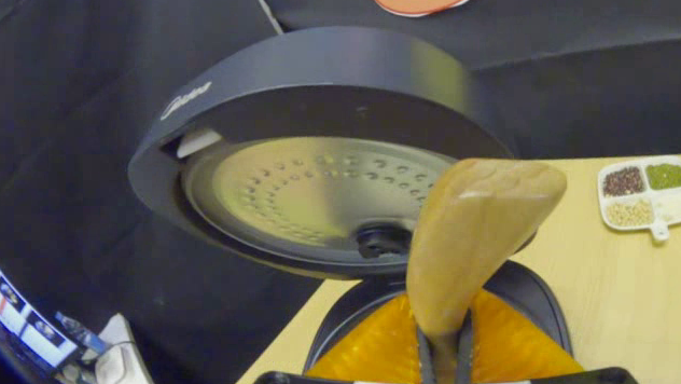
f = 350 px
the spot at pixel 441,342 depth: 4 inches
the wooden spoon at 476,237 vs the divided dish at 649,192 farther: the divided dish
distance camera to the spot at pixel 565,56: 19 inches
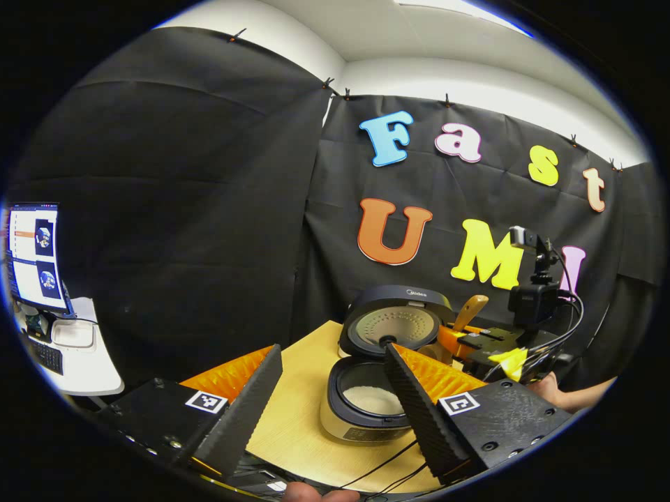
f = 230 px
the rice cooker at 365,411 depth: 11 inches
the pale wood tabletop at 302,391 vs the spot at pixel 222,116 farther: the spot at pixel 222,116
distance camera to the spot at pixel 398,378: 4 inches
